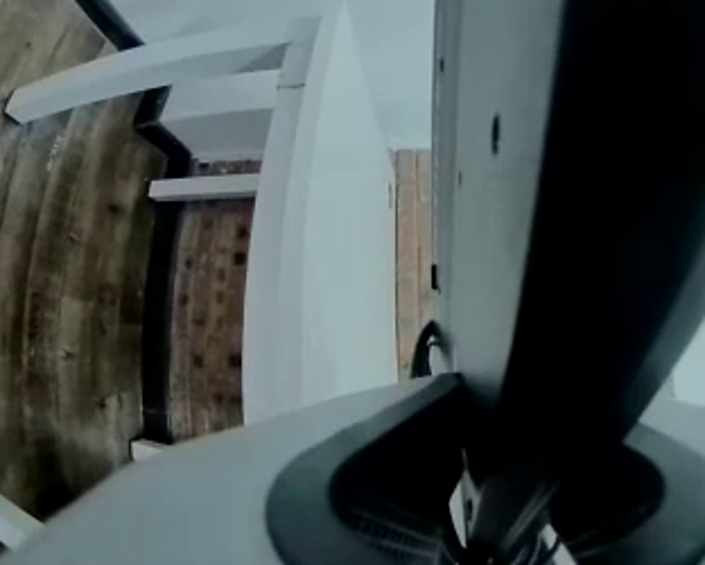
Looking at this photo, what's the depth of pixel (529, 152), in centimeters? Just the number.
4.4
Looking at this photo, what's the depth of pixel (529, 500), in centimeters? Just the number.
7.2
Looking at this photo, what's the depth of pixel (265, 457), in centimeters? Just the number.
7.5
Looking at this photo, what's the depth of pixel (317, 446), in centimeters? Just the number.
7.8
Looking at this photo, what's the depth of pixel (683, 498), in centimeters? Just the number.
3.7
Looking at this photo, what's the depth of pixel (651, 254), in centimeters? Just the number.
3.3
